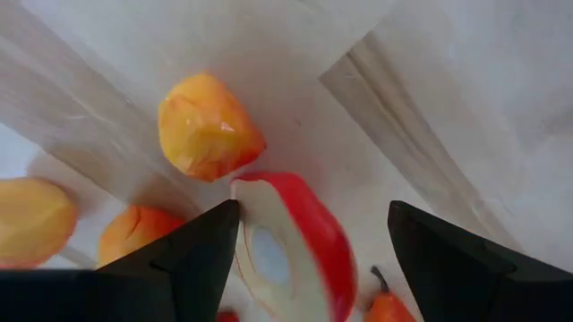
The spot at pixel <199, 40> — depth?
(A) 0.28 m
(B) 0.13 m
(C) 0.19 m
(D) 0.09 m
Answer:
(D)
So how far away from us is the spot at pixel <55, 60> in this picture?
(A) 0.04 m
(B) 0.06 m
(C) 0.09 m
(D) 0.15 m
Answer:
(C)
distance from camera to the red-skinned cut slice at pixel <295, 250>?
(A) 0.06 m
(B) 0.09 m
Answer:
(B)
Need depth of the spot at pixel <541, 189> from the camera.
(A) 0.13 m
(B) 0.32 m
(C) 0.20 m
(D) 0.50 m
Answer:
(A)
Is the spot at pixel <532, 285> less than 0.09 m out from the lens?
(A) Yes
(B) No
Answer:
(A)
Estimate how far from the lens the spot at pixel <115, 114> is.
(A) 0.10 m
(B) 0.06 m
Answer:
(A)
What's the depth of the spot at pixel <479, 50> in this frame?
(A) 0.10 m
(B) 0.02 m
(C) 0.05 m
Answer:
(A)
